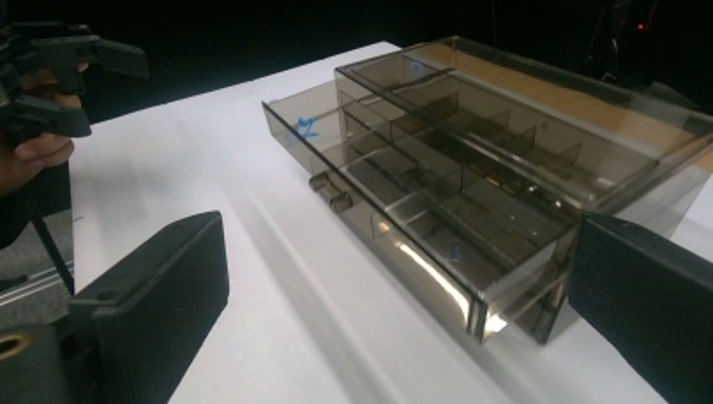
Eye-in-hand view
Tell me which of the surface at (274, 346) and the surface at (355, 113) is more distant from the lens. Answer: The surface at (355, 113).
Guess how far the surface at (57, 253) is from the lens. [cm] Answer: 52.6 cm.
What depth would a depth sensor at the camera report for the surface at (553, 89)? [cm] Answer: 28.0 cm.
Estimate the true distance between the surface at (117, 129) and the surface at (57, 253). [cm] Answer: 19.8 cm.
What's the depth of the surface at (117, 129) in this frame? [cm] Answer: 49.2 cm.
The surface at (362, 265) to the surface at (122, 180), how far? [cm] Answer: 28.4 cm.
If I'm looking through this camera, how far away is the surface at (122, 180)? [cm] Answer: 40.2 cm.
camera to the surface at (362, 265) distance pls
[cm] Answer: 29.0 cm.
